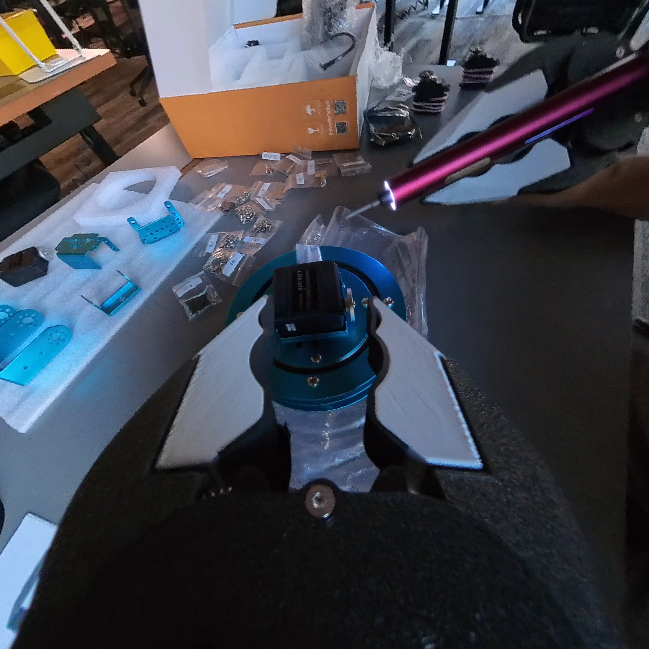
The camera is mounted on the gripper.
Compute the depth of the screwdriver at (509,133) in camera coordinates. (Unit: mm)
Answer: 175mm.
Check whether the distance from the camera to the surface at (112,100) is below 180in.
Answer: Yep.
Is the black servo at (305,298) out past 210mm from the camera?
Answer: Nope.
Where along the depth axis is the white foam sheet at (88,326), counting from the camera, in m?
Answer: 0.296m.
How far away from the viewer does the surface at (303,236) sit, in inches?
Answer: 12.8in.
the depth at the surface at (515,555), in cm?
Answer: 4.5cm.
